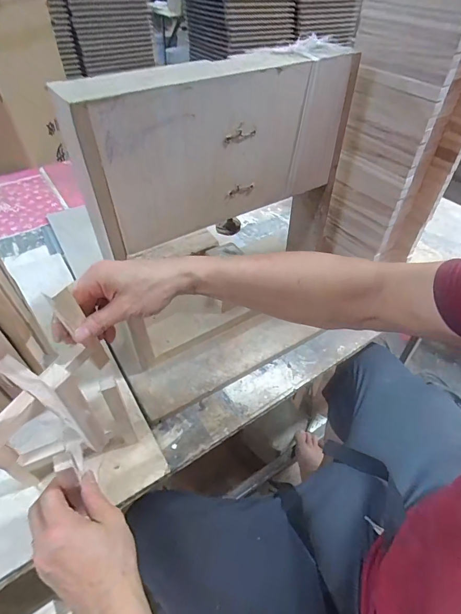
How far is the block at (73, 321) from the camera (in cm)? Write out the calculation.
Endpoints: (59, 291), (99, 369)
Actual size ≈ 9.8 cm
Size in the image = sqrt((99 - 59)^2 + (369 - 291)^2) = 88 px
Focal length ≈ 350 px
Depth = focal length * actual size / size in the image = 350 * 9.8 / 88 = 39.0 cm
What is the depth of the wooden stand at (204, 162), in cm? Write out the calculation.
Endpoints: (54, 110), (359, 61)
Actual size ≈ 41.0 cm
Size in the image = sqrt((359 - 54)^2 + (110 - 61)^2) = 309 px
Depth = focal length * actual size / size in the image = 350 * 41.0 / 309 = 46.4 cm
